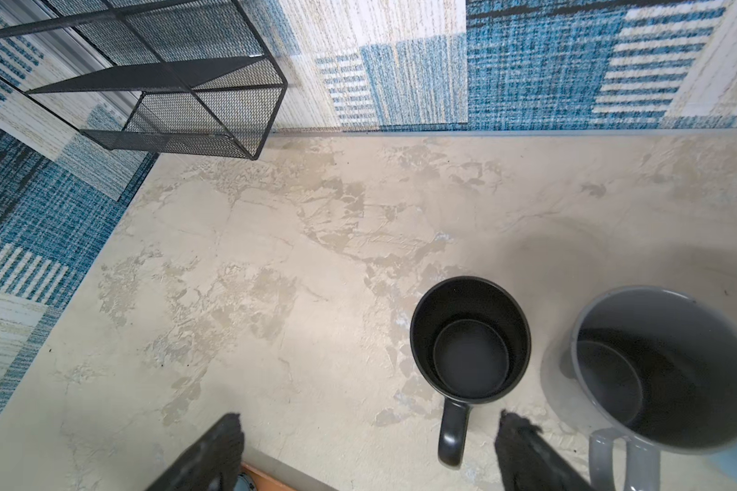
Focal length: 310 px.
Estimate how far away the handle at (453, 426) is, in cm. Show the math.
True size ≈ 4.2 cm
Opposite edges: (448, 466), (457, 402)
Apparent size = √((457 - 448)² + (466 - 402)²) = 65 px
Depth = focal length × true size / apparent size = 310 × 4.2 / 65 = 20.0 cm
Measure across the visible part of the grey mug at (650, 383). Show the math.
True size ≈ 11.3 cm
Opposite edges: (589, 438), (726, 318)
Apparent size = √((726 - 589)² + (438 - 318)²) = 182 px
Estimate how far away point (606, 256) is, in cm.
29.5
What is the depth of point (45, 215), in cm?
52.7
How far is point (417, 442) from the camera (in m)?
0.281
